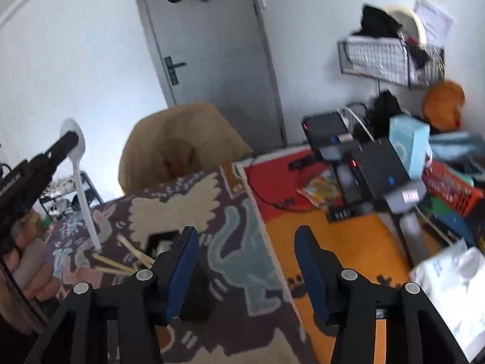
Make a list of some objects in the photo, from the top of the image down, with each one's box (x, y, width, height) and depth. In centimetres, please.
- black wire basket: [337, 37, 108, 52], 29.8 cm
- brown chair: [118, 104, 135, 90], 75.8 cm
- light blue box: [389, 114, 41, 66], 29.9 cm

